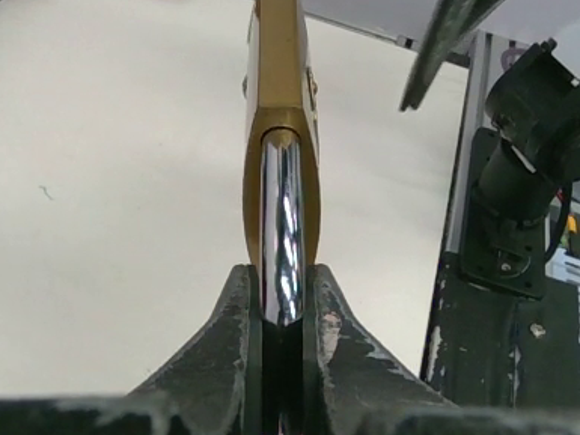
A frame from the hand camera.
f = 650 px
Measured from the camera, the spot at pixel (562, 98) is 463 millimeters away.
In this image, the depth of the spot at pixel (116, 423) is roughly 34 millimeters.
Of the spot at pixel (73, 358) and the spot at pixel (467, 21), the more distant from the viewpoint is the spot at pixel (73, 358).
The depth of the spot at pixel (177, 197) is 522 millimeters.
The photo places the spot at pixel (17, 139) at a depth of 532 millimeters.
The real-world distance between the spot at pixel (73, 358) and the spot at pixel (497, 316) is approximately 307 millimeters.
Relative to the camera, the spot at pixel (497, 316) sits at a depth of 498 millimeters.
